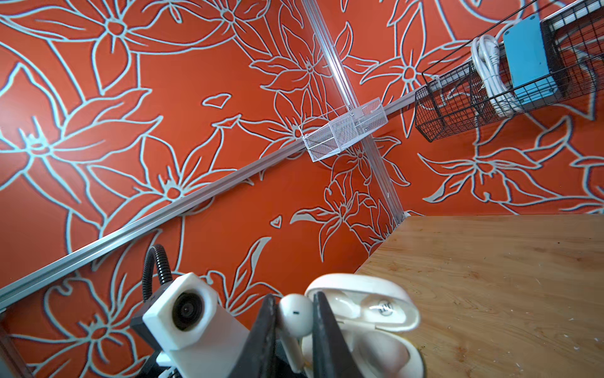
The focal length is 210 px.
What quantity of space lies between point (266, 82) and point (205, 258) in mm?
523

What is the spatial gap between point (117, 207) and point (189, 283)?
0.458 m

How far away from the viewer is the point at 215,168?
572 millimetres

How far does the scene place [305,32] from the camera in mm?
796

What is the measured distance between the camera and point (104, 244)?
0.432 meters

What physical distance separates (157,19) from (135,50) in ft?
0.352

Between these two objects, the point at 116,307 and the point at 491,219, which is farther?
the point at 491,219

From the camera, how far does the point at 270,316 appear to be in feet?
0.255

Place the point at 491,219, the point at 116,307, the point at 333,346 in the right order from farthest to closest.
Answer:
the point at 491,219 → the point at 116,307 → the point at 333,346

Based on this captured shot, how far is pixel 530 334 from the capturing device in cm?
32.7

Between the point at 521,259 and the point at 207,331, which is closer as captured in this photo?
the point at 207,331

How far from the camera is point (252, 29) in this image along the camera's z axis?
27.07 inches

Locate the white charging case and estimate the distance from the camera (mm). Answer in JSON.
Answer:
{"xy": [376, 309], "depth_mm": 100}

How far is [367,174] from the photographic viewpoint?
849mm

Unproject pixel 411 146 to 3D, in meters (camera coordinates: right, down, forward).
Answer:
(0.407, -0.119, 0.739)

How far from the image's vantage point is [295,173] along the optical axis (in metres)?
0.689

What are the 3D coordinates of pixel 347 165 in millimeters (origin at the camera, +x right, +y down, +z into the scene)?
(197, -60, 802)

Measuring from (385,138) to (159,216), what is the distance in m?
0.762
